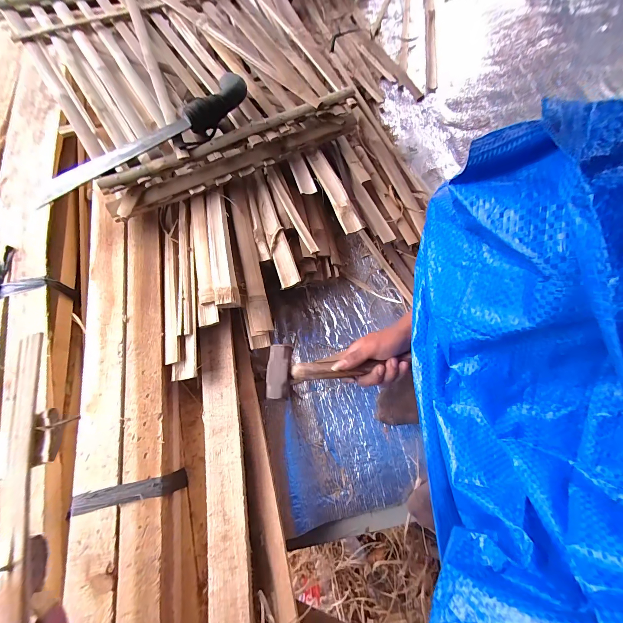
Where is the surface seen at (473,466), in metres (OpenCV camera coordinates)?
(0.131, 0.125, 0.225)

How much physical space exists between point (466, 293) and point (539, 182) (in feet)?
0.253

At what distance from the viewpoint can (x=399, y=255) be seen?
1.920ft

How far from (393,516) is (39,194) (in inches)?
30.95

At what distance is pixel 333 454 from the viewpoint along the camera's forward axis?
0.497 metres

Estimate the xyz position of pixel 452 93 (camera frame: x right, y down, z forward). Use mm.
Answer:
(355, -550, 706)

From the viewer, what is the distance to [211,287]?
1.446 feet

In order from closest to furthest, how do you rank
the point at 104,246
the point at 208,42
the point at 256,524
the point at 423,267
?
the point at 423,267 < the point at 256,524 < the point at 104,246 < the point at 208,42

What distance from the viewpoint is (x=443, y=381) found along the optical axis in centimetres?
25.7

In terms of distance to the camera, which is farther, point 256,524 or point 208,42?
point 208,42

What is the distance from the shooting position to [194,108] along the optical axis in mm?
443

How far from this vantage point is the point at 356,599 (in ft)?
2.433

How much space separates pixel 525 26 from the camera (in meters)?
0.725

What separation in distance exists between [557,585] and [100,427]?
18.52 inches

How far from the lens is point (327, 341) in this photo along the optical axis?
1.833 feet

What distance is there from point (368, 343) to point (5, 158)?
2.377 ft

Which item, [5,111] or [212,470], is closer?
[212,470]

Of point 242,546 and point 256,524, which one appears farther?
point 256,524

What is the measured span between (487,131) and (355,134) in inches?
13.47

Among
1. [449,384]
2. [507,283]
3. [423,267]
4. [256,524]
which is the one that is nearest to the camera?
[507,283]

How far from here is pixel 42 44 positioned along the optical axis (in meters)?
0.503

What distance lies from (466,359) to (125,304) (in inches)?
18.04

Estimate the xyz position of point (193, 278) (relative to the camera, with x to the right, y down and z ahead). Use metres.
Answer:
(-0.192, -0.053, 0.455)
